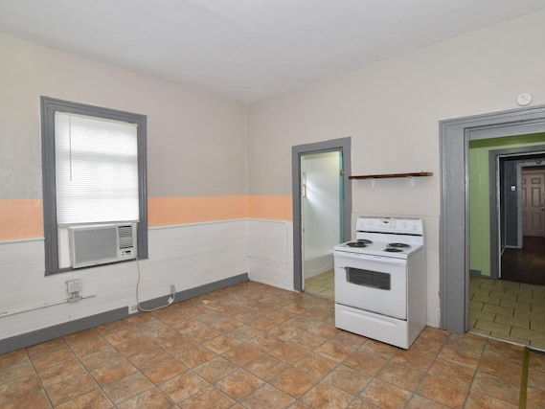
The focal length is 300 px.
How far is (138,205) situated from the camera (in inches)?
141

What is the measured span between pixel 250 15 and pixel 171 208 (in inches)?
94.8

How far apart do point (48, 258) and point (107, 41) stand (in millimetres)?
2147

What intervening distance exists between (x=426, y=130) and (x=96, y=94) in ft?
11.5

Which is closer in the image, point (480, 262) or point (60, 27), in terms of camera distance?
point (60, 27)

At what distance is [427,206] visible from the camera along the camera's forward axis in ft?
10.2

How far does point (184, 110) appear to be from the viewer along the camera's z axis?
406 centimetres

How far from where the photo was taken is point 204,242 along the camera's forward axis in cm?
427

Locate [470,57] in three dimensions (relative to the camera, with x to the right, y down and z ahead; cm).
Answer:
(184, -136, 281)

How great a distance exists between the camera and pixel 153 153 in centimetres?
374

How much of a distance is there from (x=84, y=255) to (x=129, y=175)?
3.19ft

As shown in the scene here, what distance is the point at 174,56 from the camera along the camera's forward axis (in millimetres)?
3206

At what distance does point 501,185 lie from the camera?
19.3ft

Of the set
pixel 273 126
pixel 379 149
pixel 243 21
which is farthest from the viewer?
pixel 273 126

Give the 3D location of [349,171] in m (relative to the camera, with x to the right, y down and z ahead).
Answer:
(0.93, -0.40, 3.67)

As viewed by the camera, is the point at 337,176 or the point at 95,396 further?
the point at 337,176

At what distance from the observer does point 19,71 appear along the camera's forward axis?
9.22 ft

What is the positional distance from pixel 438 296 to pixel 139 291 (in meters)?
3.29

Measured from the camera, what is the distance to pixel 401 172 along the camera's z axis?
324cm

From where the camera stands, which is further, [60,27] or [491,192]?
[491,192]

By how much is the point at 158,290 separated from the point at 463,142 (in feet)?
12.3

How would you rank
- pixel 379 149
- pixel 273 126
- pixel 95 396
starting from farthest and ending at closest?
1. pixel 273 126
2. pixel 379 149
3. pixel 95 396

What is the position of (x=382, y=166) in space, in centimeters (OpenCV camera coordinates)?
(123, -43, 339)
